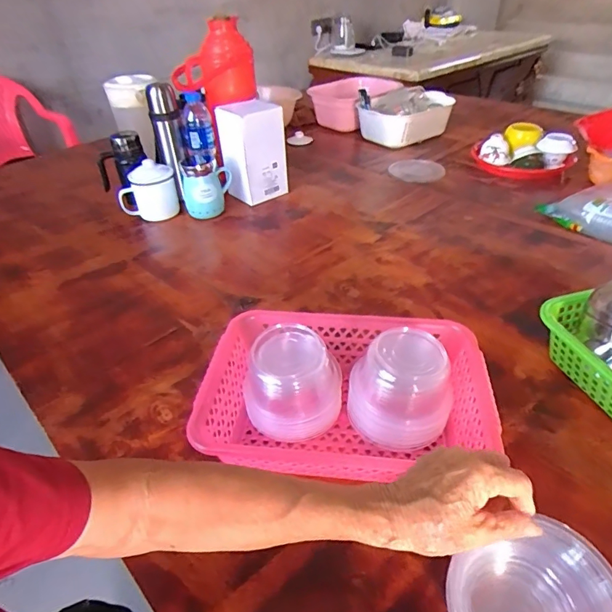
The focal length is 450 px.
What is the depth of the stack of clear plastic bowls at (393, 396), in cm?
50.0
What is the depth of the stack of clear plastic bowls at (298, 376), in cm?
52.3
